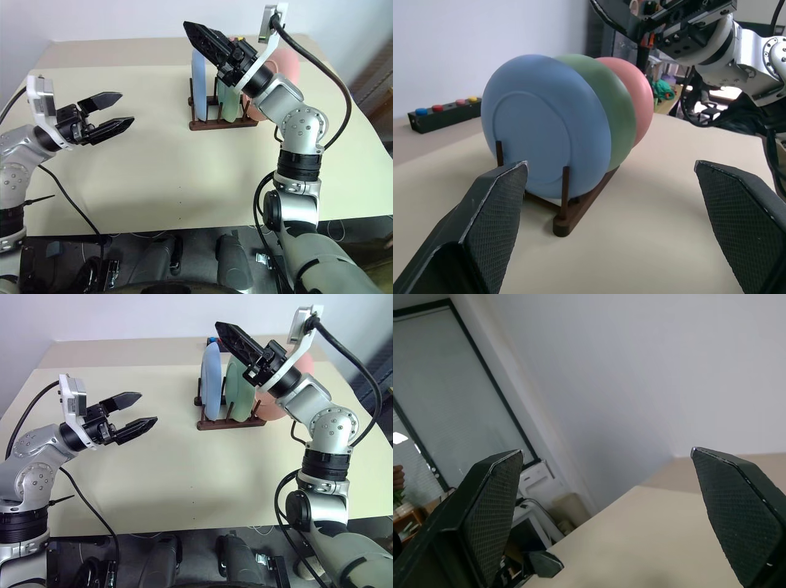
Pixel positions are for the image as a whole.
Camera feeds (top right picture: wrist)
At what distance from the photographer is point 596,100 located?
0.252m

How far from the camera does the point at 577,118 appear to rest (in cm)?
24.6

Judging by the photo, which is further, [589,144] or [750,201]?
[589,144]

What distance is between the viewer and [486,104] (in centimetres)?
29.2

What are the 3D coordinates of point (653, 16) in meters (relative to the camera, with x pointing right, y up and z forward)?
(0.067, 0.137, 0.245)

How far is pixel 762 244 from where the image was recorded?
63 mm

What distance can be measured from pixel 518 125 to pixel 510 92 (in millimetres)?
39

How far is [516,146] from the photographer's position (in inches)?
11.67

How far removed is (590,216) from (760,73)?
10.26 inches

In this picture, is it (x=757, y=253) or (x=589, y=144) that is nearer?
(x=757, y=253)

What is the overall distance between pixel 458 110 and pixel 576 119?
42.9 cm

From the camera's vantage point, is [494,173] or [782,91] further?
[782,91]

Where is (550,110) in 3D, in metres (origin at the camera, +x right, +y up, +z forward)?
(-0.038, 0.040, 0.250)

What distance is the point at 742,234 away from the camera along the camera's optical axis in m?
0.071

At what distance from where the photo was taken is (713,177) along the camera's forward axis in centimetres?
8.7

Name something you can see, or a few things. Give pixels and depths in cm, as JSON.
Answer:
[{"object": "dish rack", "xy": [577, 205], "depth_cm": 31.7}]

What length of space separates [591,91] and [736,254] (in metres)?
0.208

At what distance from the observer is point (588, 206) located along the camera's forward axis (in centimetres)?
33.6
